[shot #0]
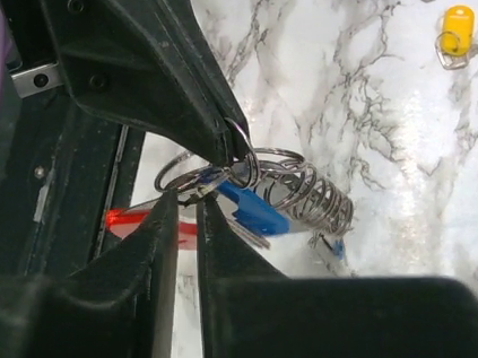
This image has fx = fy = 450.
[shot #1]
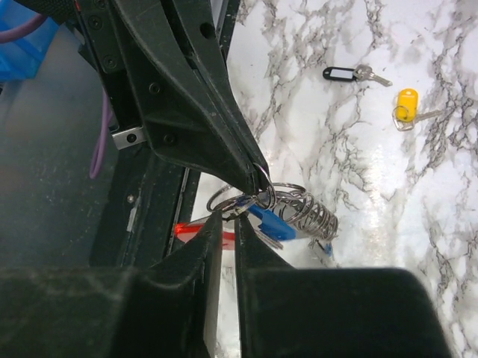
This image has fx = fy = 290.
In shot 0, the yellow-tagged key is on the right.
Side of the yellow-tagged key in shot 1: right.
